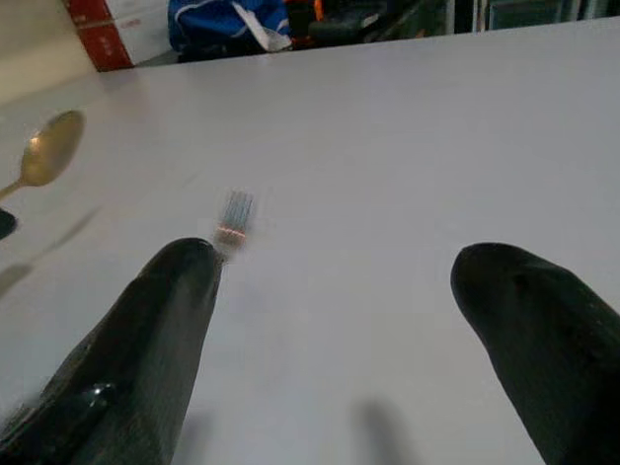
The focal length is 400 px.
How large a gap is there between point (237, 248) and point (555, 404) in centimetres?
18.9

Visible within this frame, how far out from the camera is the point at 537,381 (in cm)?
7.6

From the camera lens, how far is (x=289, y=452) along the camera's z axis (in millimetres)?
141

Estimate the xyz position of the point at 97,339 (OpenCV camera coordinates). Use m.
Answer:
(-0.033, 0.017, 0.063)

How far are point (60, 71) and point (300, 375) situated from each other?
3.385 feet

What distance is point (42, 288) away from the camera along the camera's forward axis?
0.244 meters

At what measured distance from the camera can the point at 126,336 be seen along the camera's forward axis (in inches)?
2.47

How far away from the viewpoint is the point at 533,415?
0.078 meters

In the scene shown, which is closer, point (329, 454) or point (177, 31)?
point (329, 454)

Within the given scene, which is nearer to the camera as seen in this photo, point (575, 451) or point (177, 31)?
point (575, 451)

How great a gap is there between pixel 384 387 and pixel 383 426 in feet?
0.049

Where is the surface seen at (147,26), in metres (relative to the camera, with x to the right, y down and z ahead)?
(-0.379, -0.481, 0.926)

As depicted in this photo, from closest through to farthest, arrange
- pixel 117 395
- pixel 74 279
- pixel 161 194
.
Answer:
pixel 117 395 < pixel 74 279 < pixel 161 194

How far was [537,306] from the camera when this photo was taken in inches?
2.88

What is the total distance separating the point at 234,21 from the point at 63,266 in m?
0.695

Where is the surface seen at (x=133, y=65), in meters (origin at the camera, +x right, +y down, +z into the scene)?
(-0.407, -0.385, 0.916)

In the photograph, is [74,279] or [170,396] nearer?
[170,396]

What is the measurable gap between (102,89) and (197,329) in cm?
82.3

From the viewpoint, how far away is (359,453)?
13.6 cm

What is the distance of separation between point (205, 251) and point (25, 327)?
187mm

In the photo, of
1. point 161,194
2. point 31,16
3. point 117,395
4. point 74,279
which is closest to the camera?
point 117,395

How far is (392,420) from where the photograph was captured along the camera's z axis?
0.468 ft

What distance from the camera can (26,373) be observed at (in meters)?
0.192
